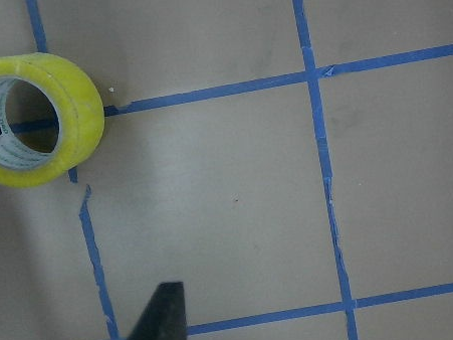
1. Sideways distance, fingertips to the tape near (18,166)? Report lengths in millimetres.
left: 253mm
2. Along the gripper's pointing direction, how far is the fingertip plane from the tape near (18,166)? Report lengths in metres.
~0.252m
